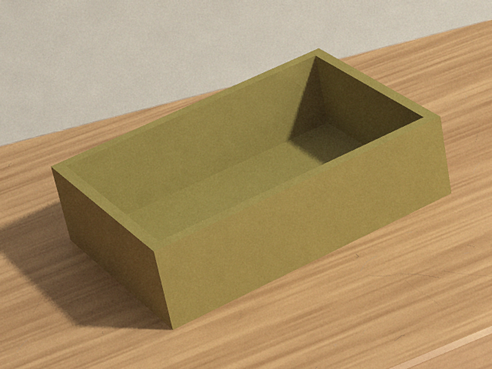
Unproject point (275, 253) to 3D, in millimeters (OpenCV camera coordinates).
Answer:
(13, 31, 844)

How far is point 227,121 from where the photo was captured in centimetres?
92.7

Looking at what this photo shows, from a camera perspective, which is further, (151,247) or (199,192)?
(199,192)

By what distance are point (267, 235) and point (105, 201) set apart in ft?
0.249

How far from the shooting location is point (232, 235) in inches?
32.59

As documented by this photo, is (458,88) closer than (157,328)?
No

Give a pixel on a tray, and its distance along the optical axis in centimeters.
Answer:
[241, 164], 93.8 centimeters

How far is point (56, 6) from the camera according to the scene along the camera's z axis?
45.25 inches

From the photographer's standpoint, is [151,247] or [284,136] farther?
[284,136]

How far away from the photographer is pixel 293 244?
33.37 inches

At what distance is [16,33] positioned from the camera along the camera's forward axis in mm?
1126

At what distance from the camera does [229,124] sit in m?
0.928

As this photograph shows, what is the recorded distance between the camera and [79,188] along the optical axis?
2.845 ft

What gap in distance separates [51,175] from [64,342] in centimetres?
15.4

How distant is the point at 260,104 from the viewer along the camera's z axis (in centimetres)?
93.4

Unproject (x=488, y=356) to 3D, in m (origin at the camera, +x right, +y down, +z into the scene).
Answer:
(0.102, 0.073, 0.794)

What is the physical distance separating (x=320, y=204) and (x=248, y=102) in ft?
0.332

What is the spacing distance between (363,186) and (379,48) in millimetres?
187
